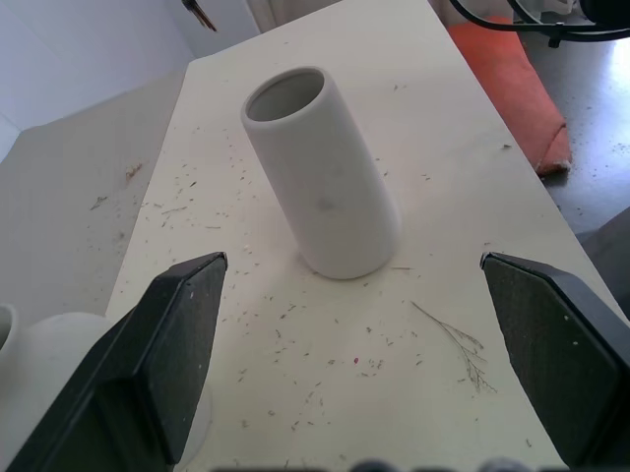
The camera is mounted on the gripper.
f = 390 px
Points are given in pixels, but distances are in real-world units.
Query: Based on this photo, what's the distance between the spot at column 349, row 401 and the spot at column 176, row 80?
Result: about 62.0 centimeters
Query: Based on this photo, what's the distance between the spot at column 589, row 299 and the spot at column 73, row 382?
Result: about 9.0 centimeters
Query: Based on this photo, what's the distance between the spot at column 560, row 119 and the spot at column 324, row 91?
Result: about 111.4 centimeters
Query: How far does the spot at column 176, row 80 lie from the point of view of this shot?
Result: about 66.2 centimeters
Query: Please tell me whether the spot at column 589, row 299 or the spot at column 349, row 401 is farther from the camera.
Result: the spot at column 349, row 401
